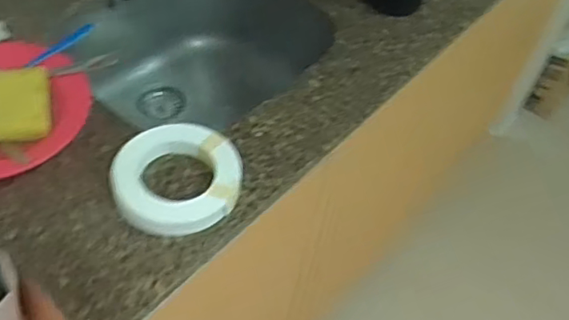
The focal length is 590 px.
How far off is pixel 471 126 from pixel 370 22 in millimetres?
1264

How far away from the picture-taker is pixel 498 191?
2.101 m

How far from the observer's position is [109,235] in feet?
2.058

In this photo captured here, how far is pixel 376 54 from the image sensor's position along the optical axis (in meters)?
0.835

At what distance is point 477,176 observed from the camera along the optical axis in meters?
2.084

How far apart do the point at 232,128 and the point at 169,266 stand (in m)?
0.198

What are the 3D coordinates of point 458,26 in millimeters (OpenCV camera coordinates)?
(267, -206, 912)

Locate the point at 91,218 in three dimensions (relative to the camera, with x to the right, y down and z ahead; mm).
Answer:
(-209, 62, 638)

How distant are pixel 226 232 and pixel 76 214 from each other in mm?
163

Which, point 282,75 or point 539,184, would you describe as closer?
point 282,75

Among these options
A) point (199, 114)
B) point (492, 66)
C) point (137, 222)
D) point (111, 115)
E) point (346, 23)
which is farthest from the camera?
point (492, 66)

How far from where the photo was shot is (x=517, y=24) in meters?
1.766

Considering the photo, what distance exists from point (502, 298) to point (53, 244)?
1.457 meters

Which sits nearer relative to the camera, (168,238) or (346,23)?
(168,238)

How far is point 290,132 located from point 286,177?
0.223 ft

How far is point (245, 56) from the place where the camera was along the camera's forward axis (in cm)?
107.9

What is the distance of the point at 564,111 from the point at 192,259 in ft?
5.183

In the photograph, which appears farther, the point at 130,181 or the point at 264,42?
the point at 264,42

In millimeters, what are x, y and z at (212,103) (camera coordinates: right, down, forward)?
(-129, -101, 1054)

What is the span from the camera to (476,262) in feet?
6.421

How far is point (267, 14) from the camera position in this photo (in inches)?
41.77

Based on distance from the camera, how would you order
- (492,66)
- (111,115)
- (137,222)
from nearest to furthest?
(137,222) < (111,115) < (492,66)

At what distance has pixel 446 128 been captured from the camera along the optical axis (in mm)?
2068
